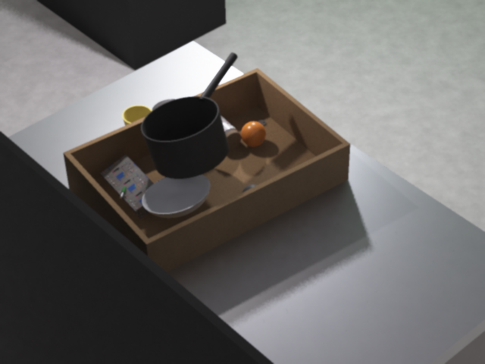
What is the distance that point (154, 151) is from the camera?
9.060ft

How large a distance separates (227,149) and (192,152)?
0.409ft

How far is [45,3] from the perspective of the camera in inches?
204.26

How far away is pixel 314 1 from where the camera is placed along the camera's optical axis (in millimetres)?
5199

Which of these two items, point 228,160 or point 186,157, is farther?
point 228,160

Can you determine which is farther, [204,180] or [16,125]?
[16,125]

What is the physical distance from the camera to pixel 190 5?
15.935 feet

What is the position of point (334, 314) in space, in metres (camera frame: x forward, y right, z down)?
(2.568, 0.210, 0.302)

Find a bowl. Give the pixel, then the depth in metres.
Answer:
(176, 196), 2.790 metres

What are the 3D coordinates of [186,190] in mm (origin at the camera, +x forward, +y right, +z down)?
(2793, -140, 22)

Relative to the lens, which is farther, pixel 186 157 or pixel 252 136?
pixel 252 136

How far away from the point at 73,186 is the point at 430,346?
98.5 cm

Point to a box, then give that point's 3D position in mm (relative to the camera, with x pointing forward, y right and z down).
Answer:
[129, 180], at (2847, -284, -5)

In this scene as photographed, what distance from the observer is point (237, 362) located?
6.876 ft

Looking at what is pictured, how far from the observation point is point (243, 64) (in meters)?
4.845

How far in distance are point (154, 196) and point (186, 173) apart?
0.329ft

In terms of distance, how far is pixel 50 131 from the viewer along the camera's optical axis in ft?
10.088

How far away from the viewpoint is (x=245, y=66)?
483.7 cm

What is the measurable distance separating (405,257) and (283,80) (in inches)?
84.95
